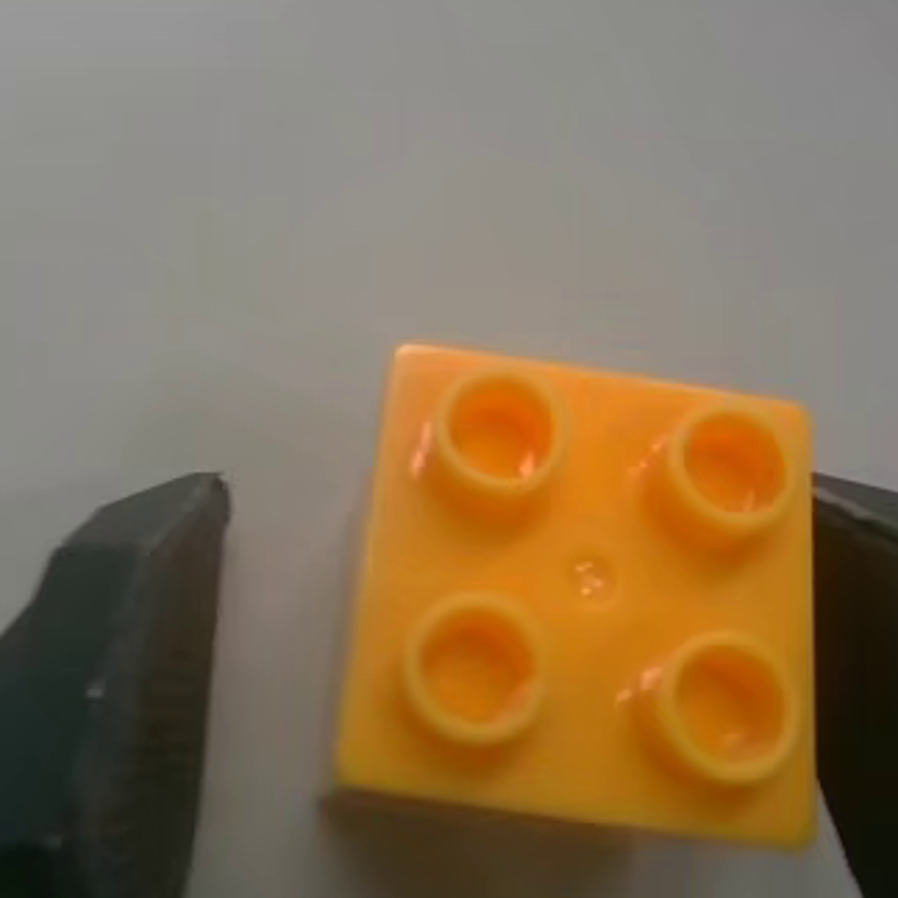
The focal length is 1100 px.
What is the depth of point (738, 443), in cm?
8.4
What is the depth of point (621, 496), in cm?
8.2
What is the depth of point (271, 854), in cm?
9.3
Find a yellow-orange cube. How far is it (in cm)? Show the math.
Pixel: (579, 646)
Opposite edges: (362, 564), (810, 627)
Size in pixels = sqrt((810 - 362)**2 + (627 - 564)**2) = 452 px
Real size ~ 3.3 cm
Distance = focal length * real size / size in pixels = 1100 * 3.3 / 452 = 8.0 cm
